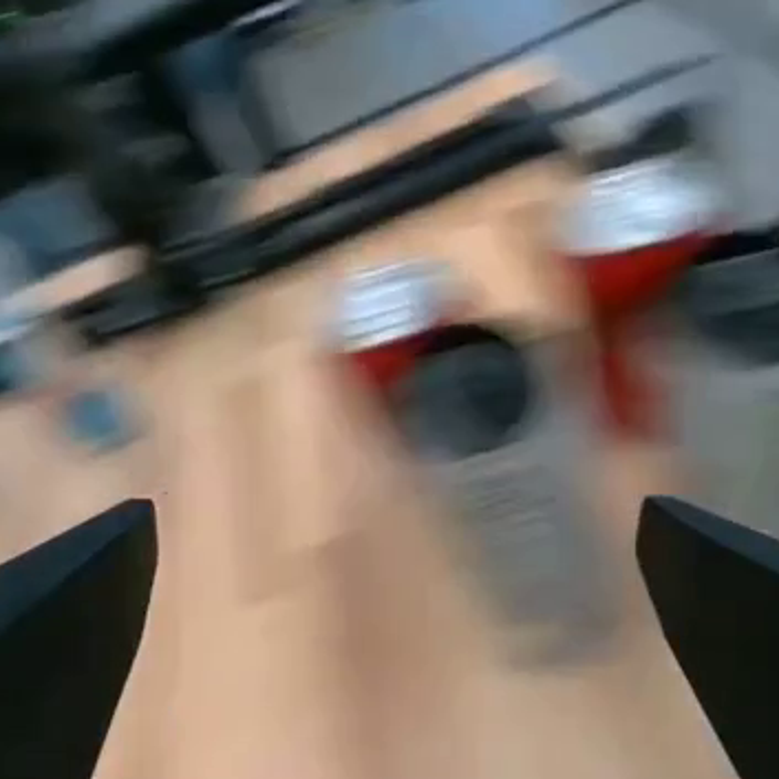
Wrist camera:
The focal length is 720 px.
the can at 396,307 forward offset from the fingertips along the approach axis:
0.20 m.
